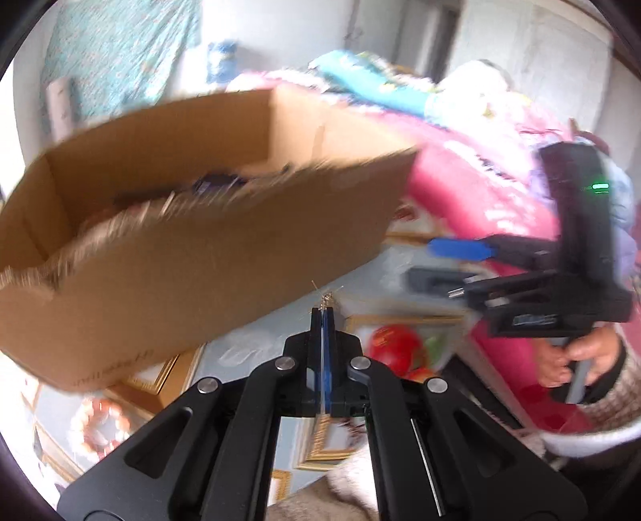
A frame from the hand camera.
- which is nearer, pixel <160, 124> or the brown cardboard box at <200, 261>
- the brown cardboard box at <200, 261>
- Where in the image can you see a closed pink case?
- not in this picture
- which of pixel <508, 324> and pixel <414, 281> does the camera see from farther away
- pixel <414, 281>
